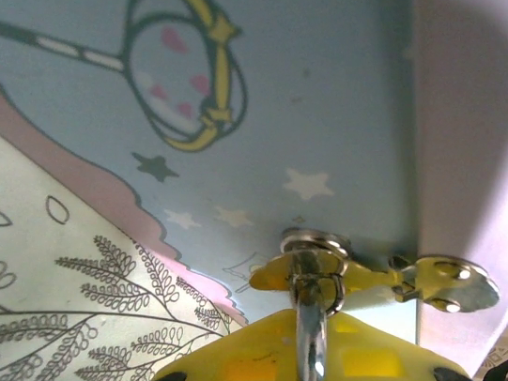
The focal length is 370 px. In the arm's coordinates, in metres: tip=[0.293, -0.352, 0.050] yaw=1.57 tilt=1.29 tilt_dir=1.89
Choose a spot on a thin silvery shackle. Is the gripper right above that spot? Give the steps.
Thin silvery shackle: at (309, 354)
Spot straight below the gripper: (199, 312)
Error right in the image ~ -0.028 m (measured parallel to the ground, though from here the point appears right of the landing spot)
Error up in the image ~ 0.011 m (measured parallel to the ground, though from here the point appears below the landing spot)
Image right, in the arm's axes = (cos(yaw), sin(yaw)) = (cos(1.57), sin(1.57)) = (0.001, 1.000)
Image up, in the arm's axes = (-sin(yaw), cos(yaw)) = (-1.000, 0.001)
Move = error right * image right + error up * image up = -0.028 * (0.001, 1.000) + 0.011 * (-1.000, 0.001) = (-0.011, -0.028) m
New position = tip + move = (0.293, -0.352) + (-0.011, -0.028) = (0.282, -0.380) m
Length of the move = sqrt((-0.011)**2 + (-0.028)**2) = 0.030 m
Lined up (within 0.02 m)? 0.030 >= 0.02, so no
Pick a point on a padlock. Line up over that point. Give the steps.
Padlock: at (281, 273)
Spot straight below the gripper: (199, 312)
Error right in the image ~ -0.019 m (measured parallel to the ground, though from here the point appears right of the landing spot)
Error up in the image ~ 0.021 m
Image right, in the arm's axes = (cos(yaw), sin(yaw)) = (cos(1.57), sin(1.57)) = (0.001, 1.000)
Image up, in the arm's axes = (-sin(yaw), cos(yaw)) = (-1.000, 0.001)
Move = error right * image right + error up * image up = -0.019 * (0.001, 1.000) + 0.021 * (-1.000, 0.001) = (-0.021, -0.019) m
New position = tip + move = (0.293, -0.352) + (-0.021, -0.019) = (0.272, -0.371) m
Length of the move = sqrt((-0.021)**2 + (-0.019)**2) = 0.028 m
Lined up before moving (within 0.02 m)? 0.028 >= 0.02, so no
